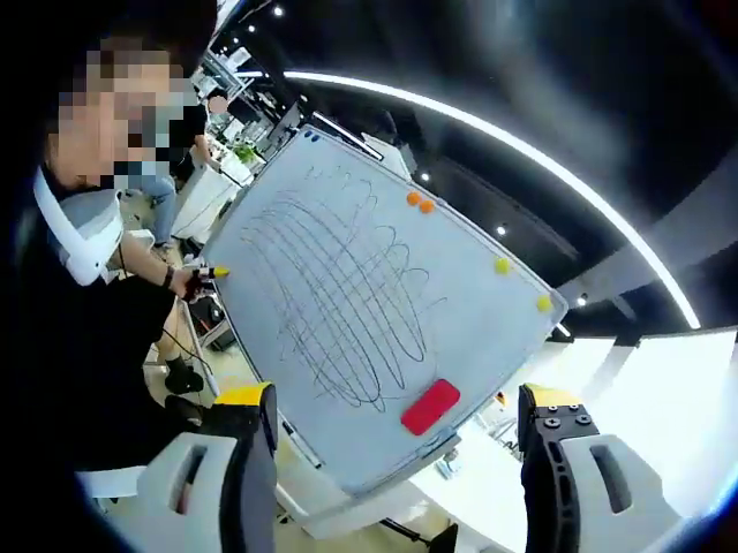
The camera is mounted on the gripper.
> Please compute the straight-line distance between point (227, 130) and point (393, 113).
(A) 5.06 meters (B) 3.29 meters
B
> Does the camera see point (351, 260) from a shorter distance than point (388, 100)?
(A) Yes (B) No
A
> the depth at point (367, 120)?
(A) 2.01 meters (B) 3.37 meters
B
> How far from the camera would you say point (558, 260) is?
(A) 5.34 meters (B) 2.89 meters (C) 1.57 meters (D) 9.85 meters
B
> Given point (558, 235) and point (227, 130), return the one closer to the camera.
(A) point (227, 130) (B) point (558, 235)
B
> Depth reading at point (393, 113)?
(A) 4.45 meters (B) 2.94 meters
B
